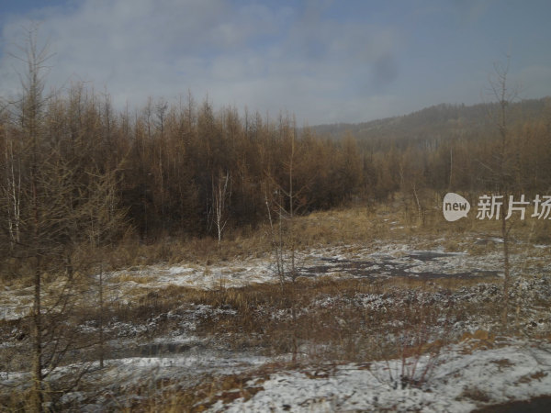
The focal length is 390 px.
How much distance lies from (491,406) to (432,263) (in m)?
14.0

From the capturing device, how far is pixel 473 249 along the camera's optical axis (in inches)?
756

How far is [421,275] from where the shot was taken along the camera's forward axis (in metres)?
15.2

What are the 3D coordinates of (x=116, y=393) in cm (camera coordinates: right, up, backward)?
(-231, -271, -560)

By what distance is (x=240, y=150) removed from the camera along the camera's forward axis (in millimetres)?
33282

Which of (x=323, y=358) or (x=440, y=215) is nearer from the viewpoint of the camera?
(x=323, y=358)

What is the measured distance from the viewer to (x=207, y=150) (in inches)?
1199

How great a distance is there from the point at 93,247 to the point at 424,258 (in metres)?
16.6

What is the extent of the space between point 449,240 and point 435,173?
117ft

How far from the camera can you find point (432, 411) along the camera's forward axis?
4.03 metres

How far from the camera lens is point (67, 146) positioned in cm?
532

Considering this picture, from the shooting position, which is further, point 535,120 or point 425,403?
point 535,120

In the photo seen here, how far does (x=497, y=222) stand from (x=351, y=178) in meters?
20.0

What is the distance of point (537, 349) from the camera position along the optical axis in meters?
5.37

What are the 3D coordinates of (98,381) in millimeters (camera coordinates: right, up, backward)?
(-2780, -2753, -6090)

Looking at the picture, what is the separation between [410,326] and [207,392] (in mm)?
5689

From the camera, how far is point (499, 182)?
7656mm

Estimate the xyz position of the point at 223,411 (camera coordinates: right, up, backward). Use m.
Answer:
(-0.59, -2.34, -4.40)

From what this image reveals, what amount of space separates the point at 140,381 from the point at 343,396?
3.33 metres

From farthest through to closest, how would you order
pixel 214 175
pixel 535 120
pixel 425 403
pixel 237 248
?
pixel 535 120, pixel 214 175, pixel 237 248, pixel 425 403

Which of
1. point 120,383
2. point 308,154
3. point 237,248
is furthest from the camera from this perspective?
point 308,154

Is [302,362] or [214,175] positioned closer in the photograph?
[302,362]

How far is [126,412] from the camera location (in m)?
4.84
